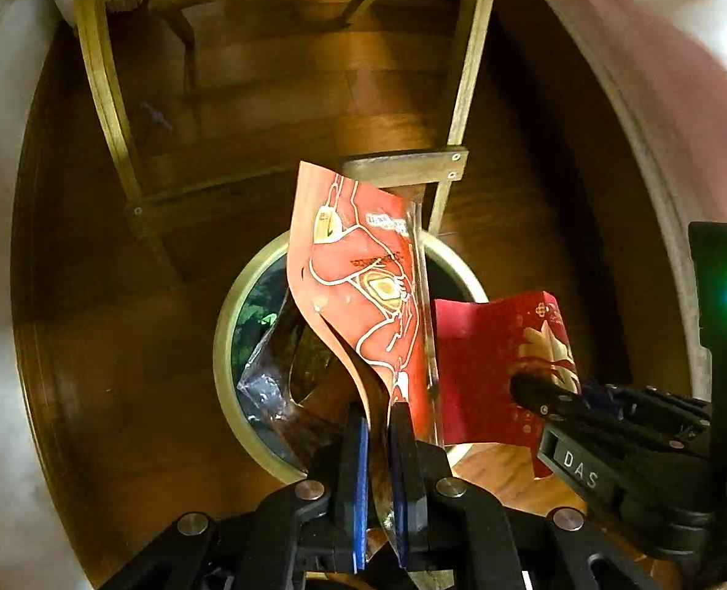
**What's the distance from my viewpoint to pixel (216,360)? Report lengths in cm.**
The z-distance from the camera to pixel (216,360) is 28.0 cm.

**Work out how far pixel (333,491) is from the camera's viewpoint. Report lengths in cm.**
Relative to the camera, pixel (333,491) sits at a depth of 8.2 cm.

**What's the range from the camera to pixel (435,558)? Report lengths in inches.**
The depth of pixel (435,558) is 2.6 in.

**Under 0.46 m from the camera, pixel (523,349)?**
Yes

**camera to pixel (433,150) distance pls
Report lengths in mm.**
Pixel (433,150) has a depth from the camera of 459 mm.

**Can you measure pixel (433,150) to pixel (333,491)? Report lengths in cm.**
Pixel (433,150) and pixel (333,491) sit about 45.5 cm from each other.

